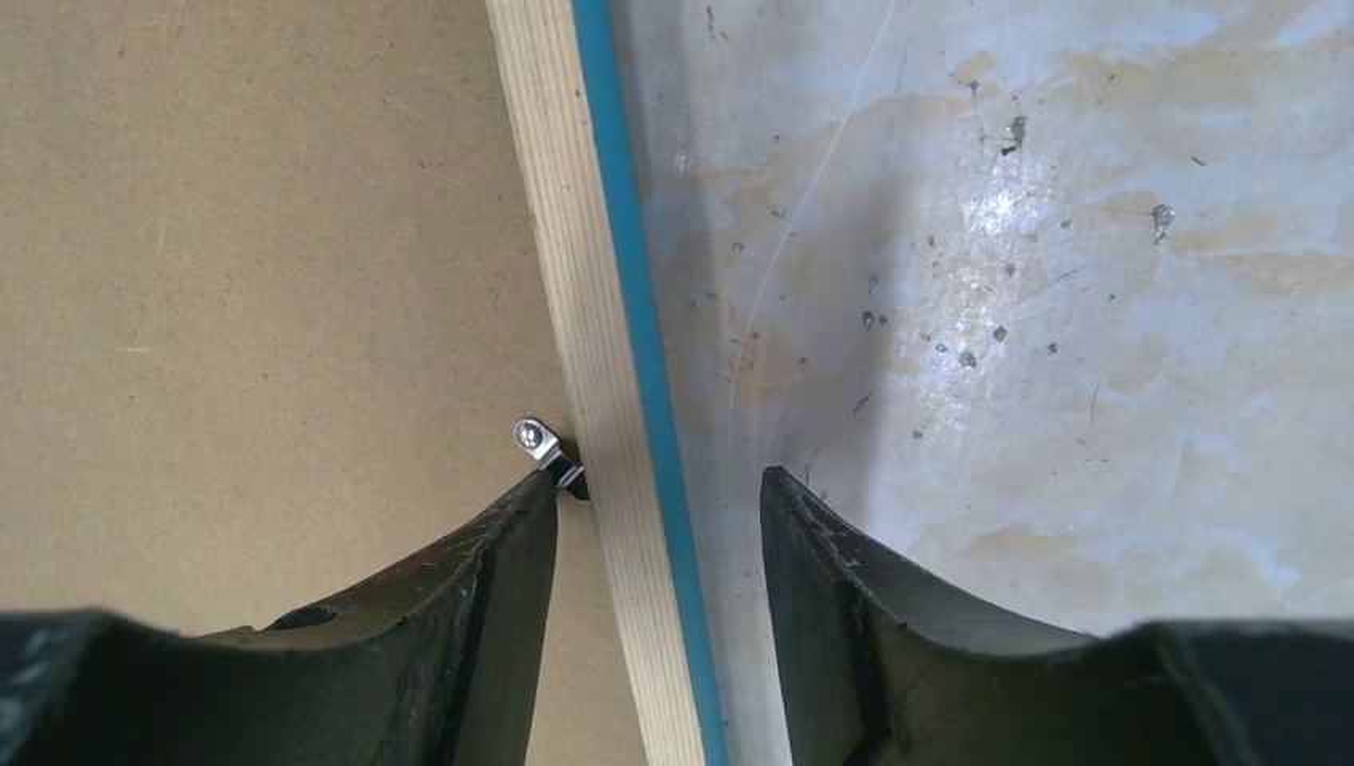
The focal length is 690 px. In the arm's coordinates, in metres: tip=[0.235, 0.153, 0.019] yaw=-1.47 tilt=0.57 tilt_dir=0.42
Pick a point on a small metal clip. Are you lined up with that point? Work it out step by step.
Small metal clip: at (538, 439)
Spot straight below the gripper: (659, 482)
Error right in the picture ≈ -0.030 m
Error up in the picture ≈ 0.004 m
Picture right, in the arm's axes = (cos(yaw), sin(yaw)) = (cos(-1.47), sin(-1.47)) = (0.101, -0.995)
Picture up, in the arm's axes = (-sin(yaw), cos(yaw)) = (0.995, 0.101)
Move = error right × picture right + error up × picture up = -0.030 × (0.101, -0.995) + 0.004 × (0.995, 0.101) = (0.001, 0.030) m
New position = tip + move = (0.235, 0.153) + (0.001, 0.030) = (0.236, 0.183) m
Distance to move = √(0.001² + 0.030²) = 0.030 m
Lined up (within 0.02 m)? 0.030 ≥ 0.02, so no
